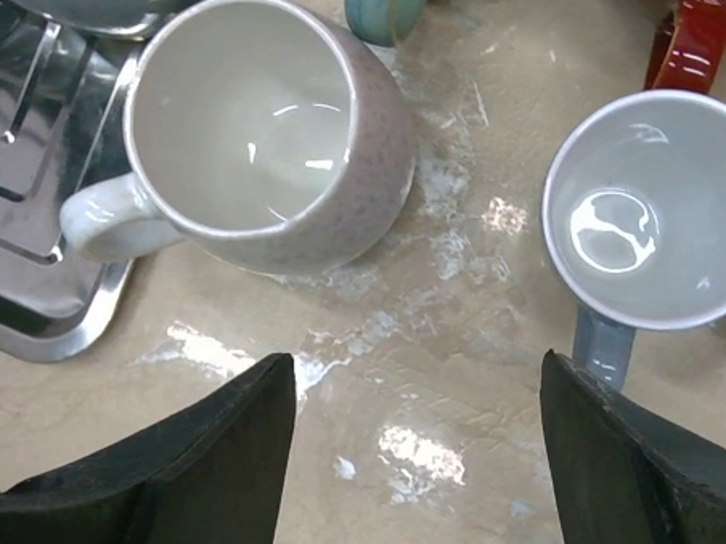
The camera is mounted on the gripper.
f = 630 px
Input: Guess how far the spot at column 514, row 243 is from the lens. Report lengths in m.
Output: 0.267 m
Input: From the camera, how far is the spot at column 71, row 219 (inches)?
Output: 8.7 in
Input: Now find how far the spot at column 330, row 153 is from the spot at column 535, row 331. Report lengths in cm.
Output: 11.9 cm
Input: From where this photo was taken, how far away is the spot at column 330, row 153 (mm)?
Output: 285 mm
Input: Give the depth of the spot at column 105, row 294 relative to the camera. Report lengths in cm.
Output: 29.9 cm
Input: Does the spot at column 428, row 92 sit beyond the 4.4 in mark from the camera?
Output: yes
